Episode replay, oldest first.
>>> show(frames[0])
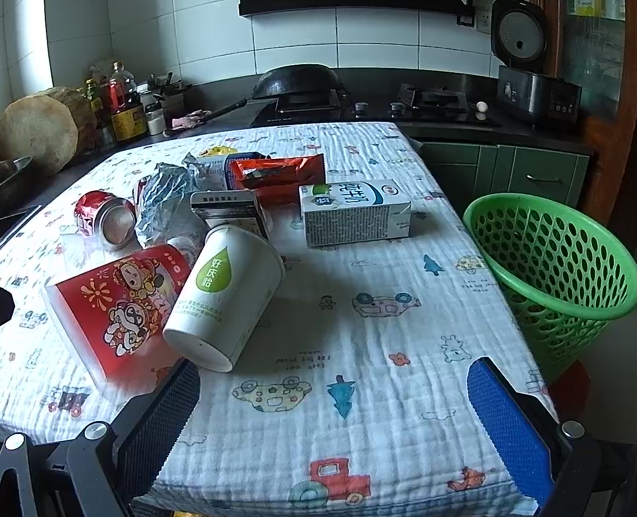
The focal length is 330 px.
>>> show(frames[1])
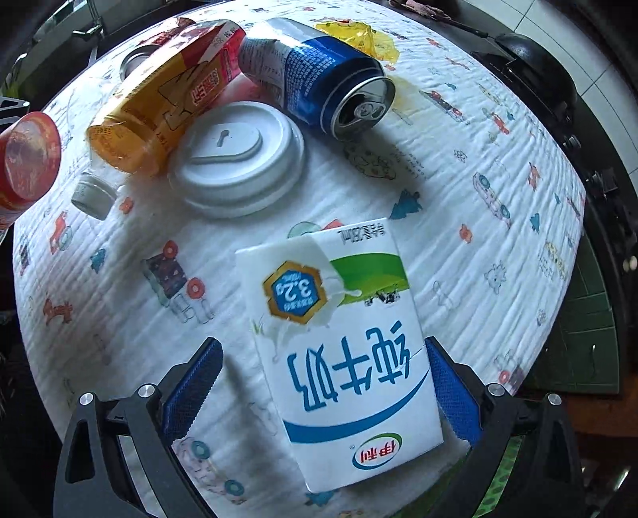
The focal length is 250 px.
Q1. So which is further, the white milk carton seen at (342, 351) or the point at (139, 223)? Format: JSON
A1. {"result": "point at (139, 223)"}

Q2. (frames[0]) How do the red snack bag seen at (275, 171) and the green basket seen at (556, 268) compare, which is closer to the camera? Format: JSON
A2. {"result": "red snack bag"}

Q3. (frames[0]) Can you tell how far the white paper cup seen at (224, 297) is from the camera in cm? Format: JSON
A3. {"result_cm": 20.2}

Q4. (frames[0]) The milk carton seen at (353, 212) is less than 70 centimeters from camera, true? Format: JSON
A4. {"result": true}

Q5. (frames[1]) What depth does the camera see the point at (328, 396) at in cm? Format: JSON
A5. {"result_cm": 8.1}

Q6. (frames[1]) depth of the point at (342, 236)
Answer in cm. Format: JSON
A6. {"result_cm": 9.4}

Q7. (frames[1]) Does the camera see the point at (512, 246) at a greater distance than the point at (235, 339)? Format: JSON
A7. {"result": true}

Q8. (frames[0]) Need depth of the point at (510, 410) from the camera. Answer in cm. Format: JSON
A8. {"result_cm": 7.4}

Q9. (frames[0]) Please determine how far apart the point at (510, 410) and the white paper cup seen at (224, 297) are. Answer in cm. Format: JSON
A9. {"result_cm": 17.1}

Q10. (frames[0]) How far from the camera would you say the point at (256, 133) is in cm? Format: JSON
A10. {"result_cm": 73.4}

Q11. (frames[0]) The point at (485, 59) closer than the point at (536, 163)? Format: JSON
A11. {"result": false}

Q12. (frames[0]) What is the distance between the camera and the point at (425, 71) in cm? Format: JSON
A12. {"result_cm": 115.2}

